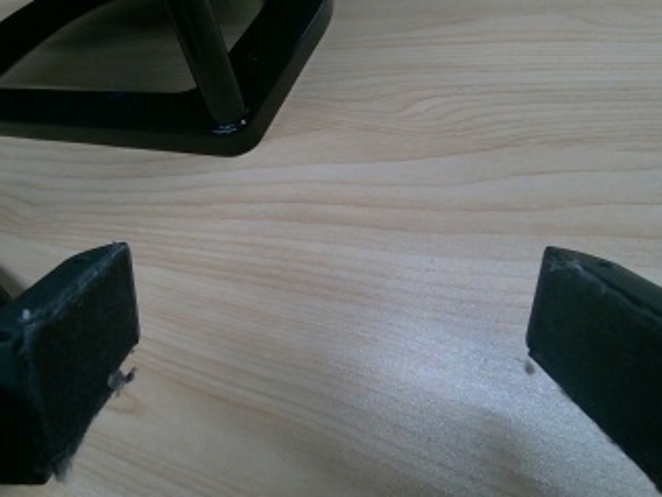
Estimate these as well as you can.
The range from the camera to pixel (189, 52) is 168 mm.
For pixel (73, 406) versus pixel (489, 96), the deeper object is pixel (489, 96).
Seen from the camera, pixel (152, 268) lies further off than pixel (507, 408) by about 46 mm.
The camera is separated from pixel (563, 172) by 166 mm.
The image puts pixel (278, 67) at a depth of 215 mm.
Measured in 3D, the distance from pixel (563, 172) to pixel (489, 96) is 52 mm.
